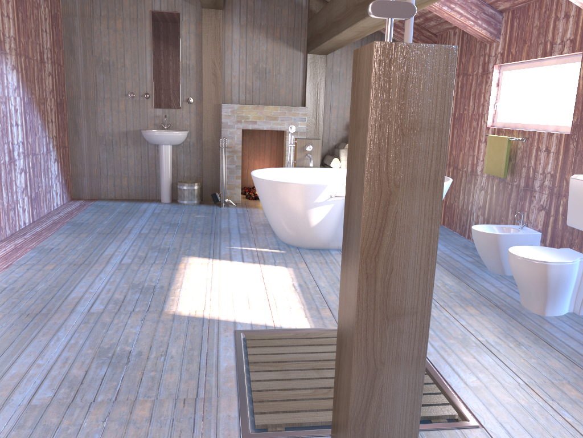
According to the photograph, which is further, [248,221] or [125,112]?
[125,112]

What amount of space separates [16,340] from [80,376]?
60cm

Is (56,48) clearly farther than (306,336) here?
Yes

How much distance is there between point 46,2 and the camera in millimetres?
5722

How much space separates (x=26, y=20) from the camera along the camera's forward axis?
5.17 meters

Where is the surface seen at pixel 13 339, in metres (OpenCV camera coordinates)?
(-1.51, 0.65, 2.75)

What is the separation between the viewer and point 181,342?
2779mm

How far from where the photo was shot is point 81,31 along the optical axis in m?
6.31

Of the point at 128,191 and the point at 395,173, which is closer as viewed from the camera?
the point at 395,173

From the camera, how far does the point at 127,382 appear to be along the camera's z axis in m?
2.36

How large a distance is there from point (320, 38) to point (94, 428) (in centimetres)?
485

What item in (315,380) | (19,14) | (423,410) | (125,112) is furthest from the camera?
(125,112)

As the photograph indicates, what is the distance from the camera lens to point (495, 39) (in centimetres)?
473

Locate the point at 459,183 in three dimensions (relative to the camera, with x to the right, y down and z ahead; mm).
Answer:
(1844, -391, 5552)

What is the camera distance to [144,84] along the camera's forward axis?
654 centimetres

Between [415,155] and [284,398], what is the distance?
1.29 m

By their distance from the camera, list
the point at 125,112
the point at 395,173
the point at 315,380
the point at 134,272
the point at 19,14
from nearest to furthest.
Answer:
the point at 395,173 < the point at 315,380 < the point at 134,272 < the point at 19,14 < the point at 125,112

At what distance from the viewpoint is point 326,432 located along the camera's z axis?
2.04m

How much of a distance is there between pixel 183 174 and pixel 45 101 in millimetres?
1887

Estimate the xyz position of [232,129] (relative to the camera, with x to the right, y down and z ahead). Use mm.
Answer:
(-778, -1173, 6606)

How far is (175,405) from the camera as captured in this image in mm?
2195

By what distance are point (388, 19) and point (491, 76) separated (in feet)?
11.9

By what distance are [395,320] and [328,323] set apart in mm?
1465
